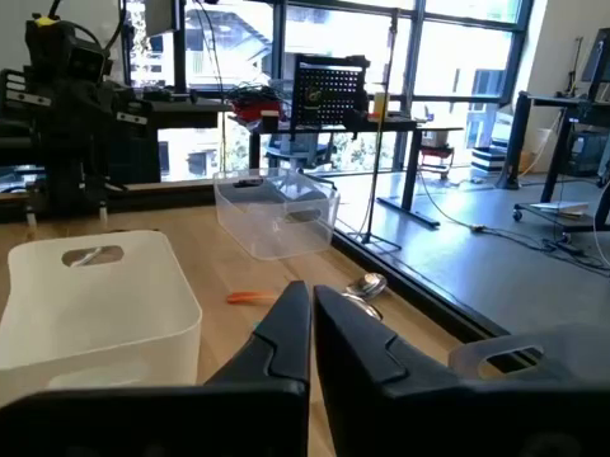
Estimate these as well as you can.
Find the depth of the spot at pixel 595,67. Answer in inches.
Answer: 112.1 inches
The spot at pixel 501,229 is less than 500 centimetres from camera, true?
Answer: yes
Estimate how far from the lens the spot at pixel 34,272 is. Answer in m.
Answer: 0.373 metres
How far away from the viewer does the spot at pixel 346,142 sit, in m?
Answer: 3.833 metres
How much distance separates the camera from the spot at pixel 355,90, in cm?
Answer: 256.3 centimetres
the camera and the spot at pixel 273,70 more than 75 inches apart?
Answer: yes
